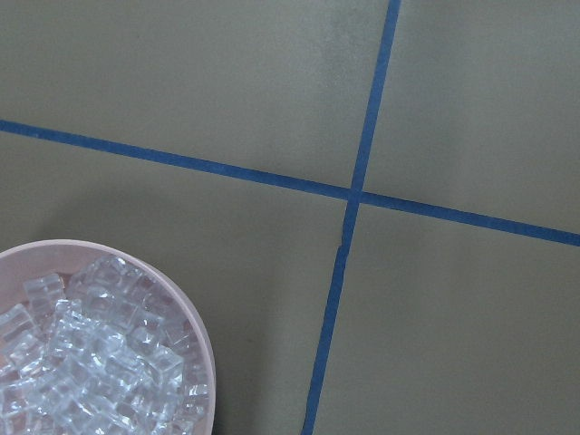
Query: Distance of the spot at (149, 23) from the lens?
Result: Approximately 37.9 cm.
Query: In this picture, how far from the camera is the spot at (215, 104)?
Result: Approximately 37.1 cm.
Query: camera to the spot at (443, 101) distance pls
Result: Approximately 36.2 cm.
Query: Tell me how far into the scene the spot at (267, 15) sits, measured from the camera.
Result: Approximately 37.4 cm.
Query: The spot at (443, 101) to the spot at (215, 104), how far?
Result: Approximately 19.9 cm.
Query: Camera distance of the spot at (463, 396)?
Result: Approximately 34.8 cm.
